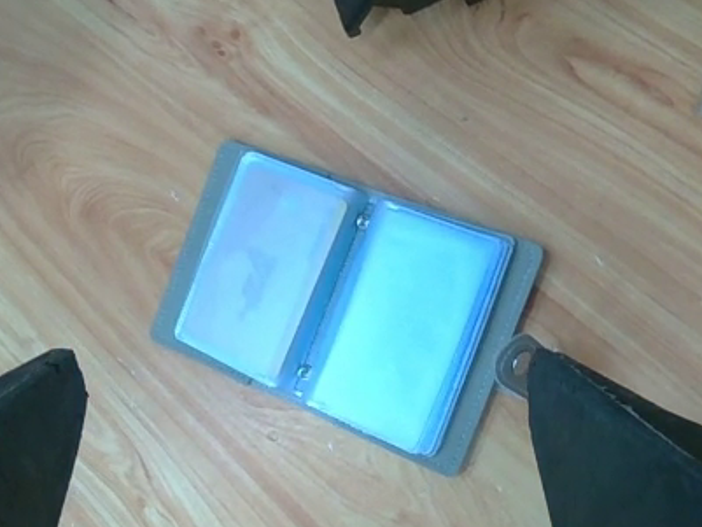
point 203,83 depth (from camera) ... 0.372 meters
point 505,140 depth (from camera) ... 0.330 meters
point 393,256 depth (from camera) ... 0.325 meters
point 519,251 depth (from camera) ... 0.316 meters
